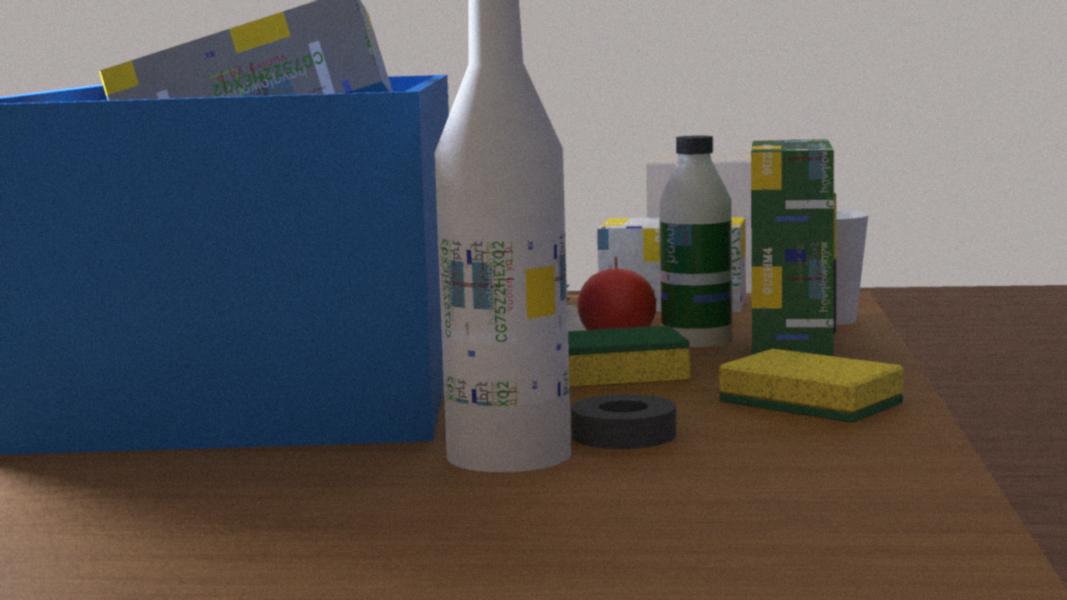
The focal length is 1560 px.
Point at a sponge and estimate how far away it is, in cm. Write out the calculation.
Location: (812, 384)
Opposite edges: (719, 373), (902, 397)
Apparent span = √((902 − 719)² + (397 − 373)²) = 185 px
Actual span ≈ 12.3 cm
Depth = focal length × actual span / apparent span = 1560 × 12.3 / 185 = 103.7 cm
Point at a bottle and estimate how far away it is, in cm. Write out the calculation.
Location: (696, 247)
Opposite edges: (694, 136), (696, 346)
Apparent span = √((696 − 694)² + (346 − 136)²) = 210 px
Actual span ≈ 16.9 cm
Depth = focal length × actual span / apparent span = 1560 × 16.9 / 210 = 125.5 cm
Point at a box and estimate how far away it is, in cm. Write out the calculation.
Location: (792, 246)
Opposite edges: (751, 247), (833, 247)
Apparent span = 833 − 751 = 82 px
Actual span ≈ 5.8 cm
Depth = focal length × actual span / apparent span = 1560 × 5.8 / 82 = 110.3 cm
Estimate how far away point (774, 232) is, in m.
1.133
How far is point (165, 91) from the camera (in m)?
1.168
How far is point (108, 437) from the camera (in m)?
0.989
